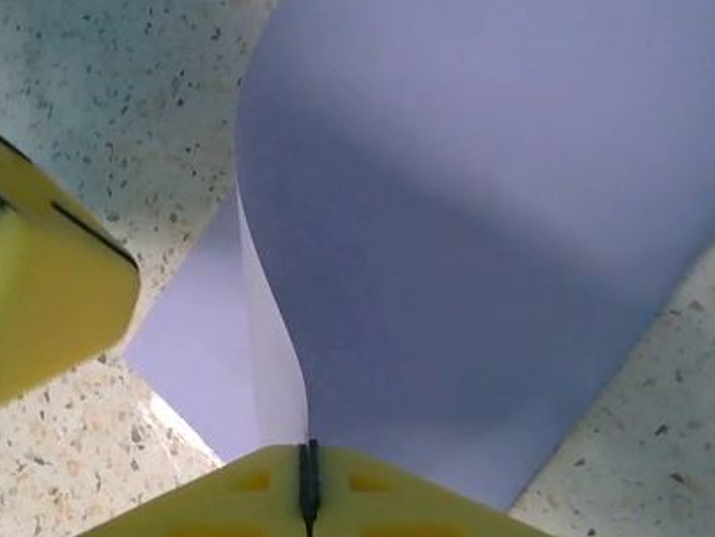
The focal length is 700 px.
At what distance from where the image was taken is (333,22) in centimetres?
17.5

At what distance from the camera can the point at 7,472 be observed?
0.642ft

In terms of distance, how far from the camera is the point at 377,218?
0.166 metres

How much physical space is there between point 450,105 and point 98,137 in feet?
0.341

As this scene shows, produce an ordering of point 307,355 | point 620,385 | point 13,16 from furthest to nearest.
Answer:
point 13,16 → point 307,355 → point 620,385

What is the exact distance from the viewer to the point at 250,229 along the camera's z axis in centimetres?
17.6

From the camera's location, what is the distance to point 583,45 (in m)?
0.155

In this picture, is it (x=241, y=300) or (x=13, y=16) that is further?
(x=13, y=16)

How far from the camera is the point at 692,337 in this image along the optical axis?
14.3 cm

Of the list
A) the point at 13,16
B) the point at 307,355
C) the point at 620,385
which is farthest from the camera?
the point at 13,16

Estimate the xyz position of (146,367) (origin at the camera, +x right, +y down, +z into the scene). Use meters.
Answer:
(-0.057, 0.026, 0.184)

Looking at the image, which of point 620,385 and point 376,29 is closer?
point 620,385

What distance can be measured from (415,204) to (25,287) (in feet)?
0.297

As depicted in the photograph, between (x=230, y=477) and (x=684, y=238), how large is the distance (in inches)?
4.24

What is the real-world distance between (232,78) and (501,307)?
0.093 m

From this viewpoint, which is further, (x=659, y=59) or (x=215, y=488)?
(x=659, y=59)

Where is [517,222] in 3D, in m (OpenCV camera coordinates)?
(0.035, -0.010, 0.155)

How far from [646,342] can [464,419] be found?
0.040 metres

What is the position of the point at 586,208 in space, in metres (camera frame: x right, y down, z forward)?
(0.049, -0.013, 0.151)

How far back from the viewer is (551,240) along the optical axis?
15.3 centimetres

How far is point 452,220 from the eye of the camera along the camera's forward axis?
0.160 meters

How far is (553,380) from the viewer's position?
15.0 centimetres

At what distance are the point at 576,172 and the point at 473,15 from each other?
4.5 cm
